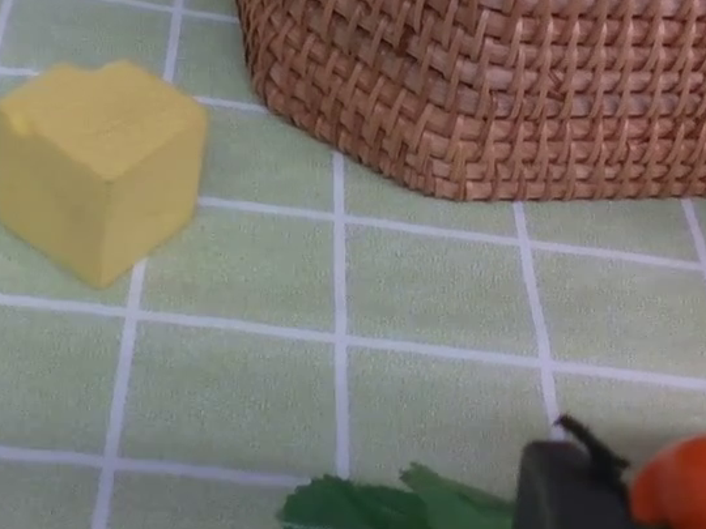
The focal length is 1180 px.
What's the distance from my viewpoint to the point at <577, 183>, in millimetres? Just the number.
310

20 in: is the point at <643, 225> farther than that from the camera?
nope

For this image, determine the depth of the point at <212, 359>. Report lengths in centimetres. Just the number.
25.6

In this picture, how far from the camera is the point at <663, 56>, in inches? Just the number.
11.3

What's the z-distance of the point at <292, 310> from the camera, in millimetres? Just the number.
270

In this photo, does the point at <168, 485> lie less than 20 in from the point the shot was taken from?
yep

